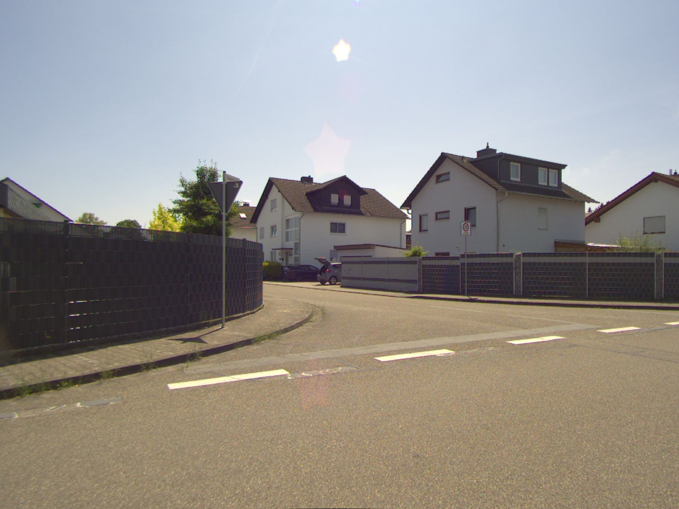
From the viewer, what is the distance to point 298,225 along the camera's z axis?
4073cm

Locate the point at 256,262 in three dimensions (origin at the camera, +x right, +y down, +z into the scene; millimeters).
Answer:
(-2522, 231, 12646)

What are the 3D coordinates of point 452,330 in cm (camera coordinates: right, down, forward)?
(223, 144, 825)

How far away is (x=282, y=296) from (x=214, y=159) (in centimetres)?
917

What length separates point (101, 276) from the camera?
6.92m

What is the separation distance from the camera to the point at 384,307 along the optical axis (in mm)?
11963

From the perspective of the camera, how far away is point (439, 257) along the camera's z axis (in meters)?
21.3

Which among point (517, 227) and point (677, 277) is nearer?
point (677, 277)

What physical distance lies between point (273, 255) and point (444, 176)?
18.0 meters

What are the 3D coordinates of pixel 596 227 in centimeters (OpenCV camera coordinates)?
(2243, -223, 3655)

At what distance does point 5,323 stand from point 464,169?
25.4m

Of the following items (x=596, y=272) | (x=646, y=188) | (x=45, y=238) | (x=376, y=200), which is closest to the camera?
(x=45, y=238)

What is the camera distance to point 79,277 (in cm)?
663

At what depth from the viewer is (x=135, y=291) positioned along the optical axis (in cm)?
746

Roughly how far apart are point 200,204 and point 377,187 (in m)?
34.8

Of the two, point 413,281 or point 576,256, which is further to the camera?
point 413,281

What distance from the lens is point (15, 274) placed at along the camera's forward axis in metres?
5.93

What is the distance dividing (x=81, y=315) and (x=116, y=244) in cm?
123

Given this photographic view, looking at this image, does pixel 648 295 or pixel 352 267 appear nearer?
pixel 648 295

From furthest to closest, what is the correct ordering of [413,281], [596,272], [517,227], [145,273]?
[517,227] → [413,281] → [596,272] → [145,273]

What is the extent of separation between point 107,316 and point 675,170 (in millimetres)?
44061

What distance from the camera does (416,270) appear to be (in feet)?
73.8

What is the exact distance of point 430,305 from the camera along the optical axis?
41.0 feet
